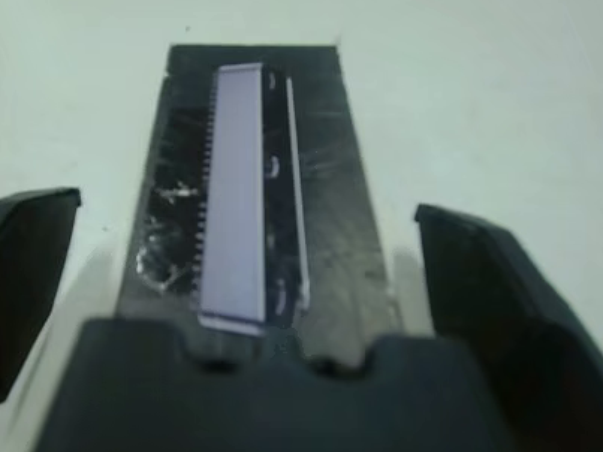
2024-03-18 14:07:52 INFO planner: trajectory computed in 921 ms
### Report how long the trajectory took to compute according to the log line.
The trajectory took 921 ms to compute.

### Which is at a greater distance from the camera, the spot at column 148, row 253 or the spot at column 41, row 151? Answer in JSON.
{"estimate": "spot at column 41, row 151"}

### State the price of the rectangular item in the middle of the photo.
Can't tell from the photo.

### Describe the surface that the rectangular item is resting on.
A plain, whitish surface.

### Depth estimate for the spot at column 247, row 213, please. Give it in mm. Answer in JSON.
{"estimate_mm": 97}

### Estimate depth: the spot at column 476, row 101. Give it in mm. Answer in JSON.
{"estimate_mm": 176}

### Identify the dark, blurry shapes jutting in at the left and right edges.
Probably the gripper's fingers.

